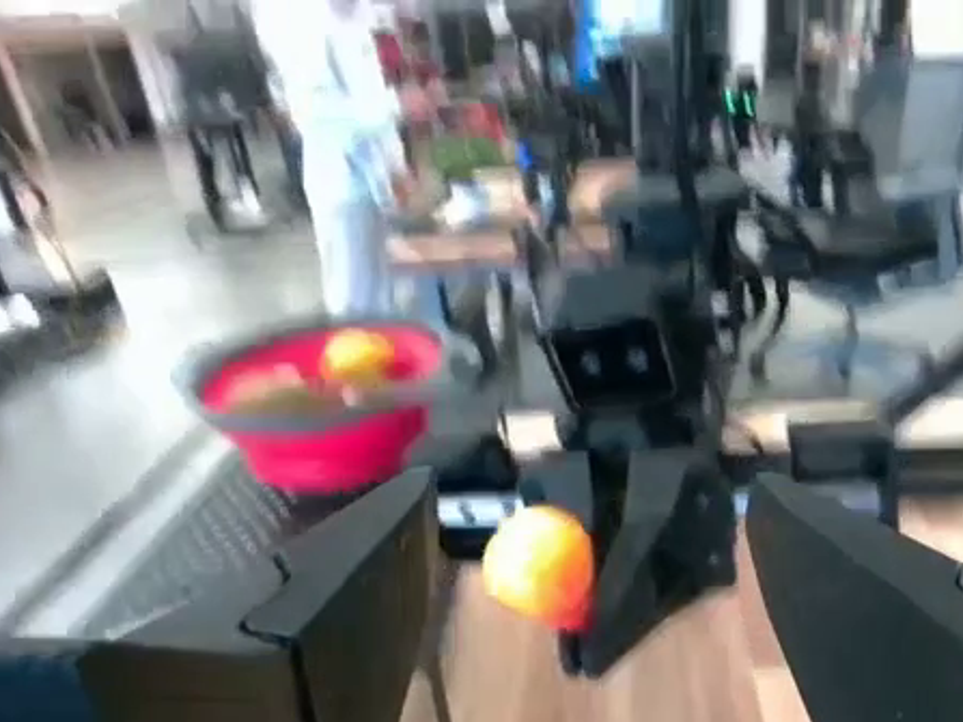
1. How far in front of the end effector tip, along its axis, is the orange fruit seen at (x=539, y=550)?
Still 2.5 in.
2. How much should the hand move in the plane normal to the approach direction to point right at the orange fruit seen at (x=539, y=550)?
It's 0.4 in left and 1.8 in down in the gripper's frame.
